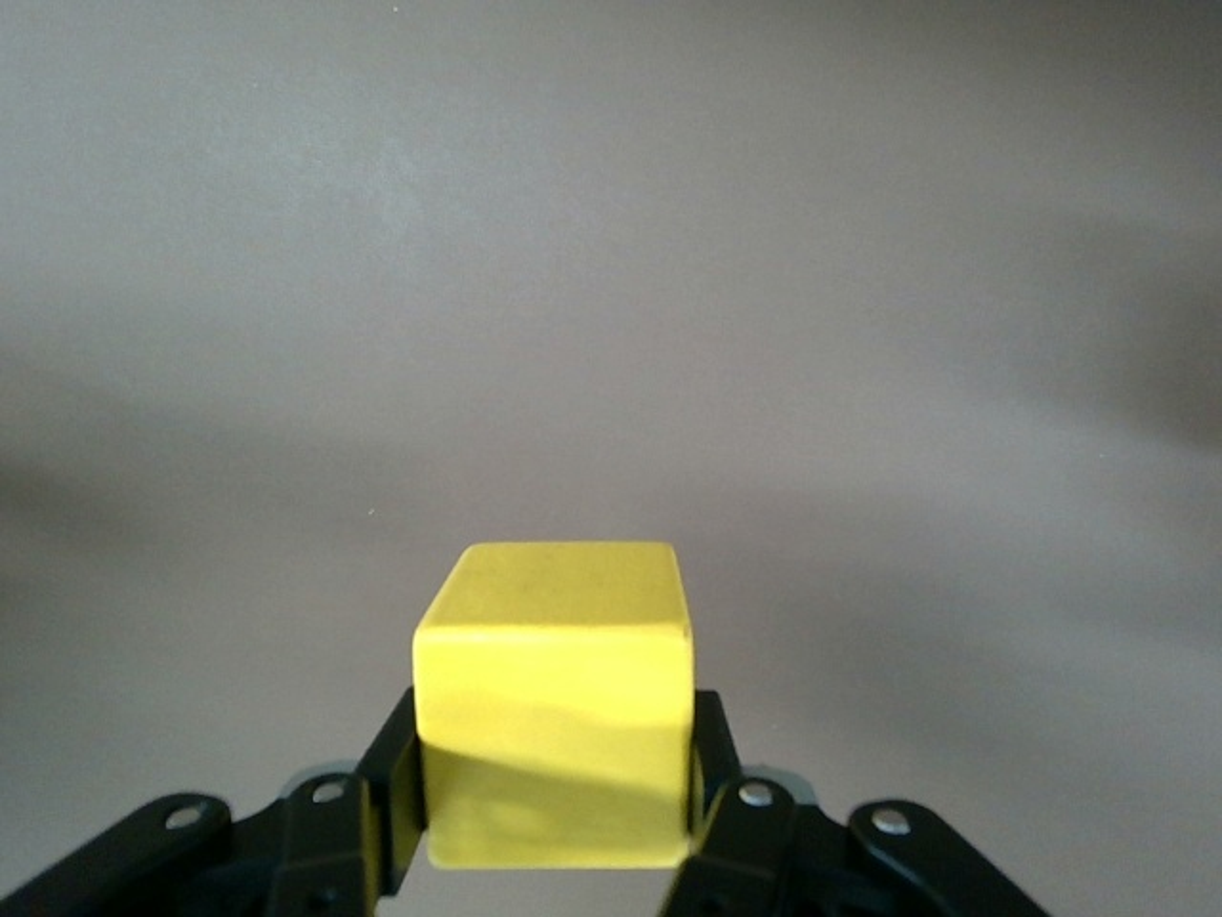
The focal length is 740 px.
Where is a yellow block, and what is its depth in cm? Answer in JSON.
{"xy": [554, 644], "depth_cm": 12.9}
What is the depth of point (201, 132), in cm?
37.3
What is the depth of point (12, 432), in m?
0.408
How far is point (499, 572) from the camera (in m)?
0.158
